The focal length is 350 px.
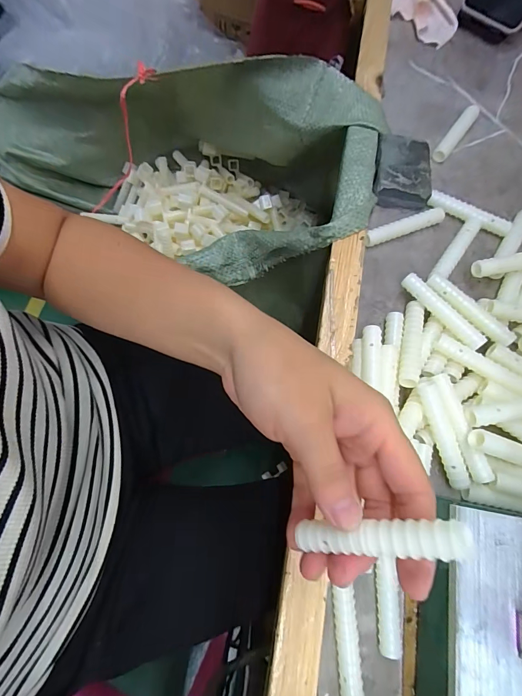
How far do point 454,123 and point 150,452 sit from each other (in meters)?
0.491

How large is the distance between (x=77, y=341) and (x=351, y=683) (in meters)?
0.376

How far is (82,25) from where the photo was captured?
3.508 ft

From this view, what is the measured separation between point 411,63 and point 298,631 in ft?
1.892

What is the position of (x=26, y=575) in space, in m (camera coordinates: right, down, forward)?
(-0.151, 0.146, 0.226)

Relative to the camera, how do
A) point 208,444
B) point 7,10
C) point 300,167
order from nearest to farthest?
1. point 208,444
2. point 300,167
3. point 7,10

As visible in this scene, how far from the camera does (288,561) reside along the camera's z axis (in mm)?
233

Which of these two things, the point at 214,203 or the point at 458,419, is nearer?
the point at 458,419

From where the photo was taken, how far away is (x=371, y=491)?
18.2 centimetres

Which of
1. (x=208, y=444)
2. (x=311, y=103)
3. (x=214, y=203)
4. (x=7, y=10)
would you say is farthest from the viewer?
(x=7, y=10)

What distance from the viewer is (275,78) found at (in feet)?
1.249

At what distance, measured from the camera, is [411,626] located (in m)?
0.238

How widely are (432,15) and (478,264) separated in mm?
343

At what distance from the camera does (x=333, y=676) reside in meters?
0.226

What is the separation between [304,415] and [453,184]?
332 mm

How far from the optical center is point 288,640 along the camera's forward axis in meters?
0.216

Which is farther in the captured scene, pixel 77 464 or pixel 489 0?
pixel 489 0

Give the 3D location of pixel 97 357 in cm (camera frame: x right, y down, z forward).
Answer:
(-18.1, 1.1, 38.8)

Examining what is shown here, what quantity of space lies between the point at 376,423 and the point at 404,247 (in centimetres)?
23.1

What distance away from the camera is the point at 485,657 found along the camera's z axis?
0.635 ft

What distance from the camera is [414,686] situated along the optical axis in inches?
8.97

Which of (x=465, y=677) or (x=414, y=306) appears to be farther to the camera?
(x=414, y=306)

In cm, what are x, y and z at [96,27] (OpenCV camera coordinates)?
(-48.7, -94.9, 104.2)
